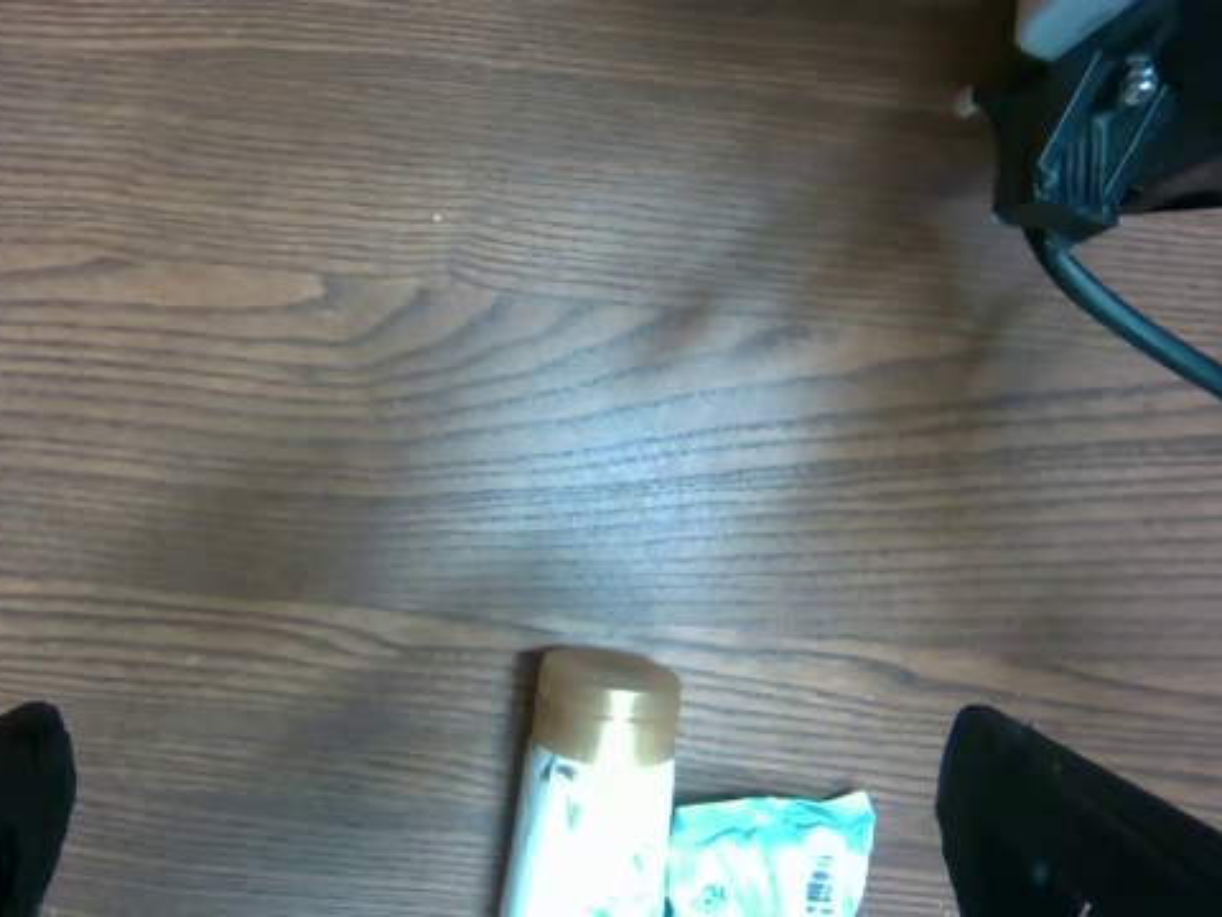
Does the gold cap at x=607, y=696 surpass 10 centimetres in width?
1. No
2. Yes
1
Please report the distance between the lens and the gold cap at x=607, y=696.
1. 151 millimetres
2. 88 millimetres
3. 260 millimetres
3
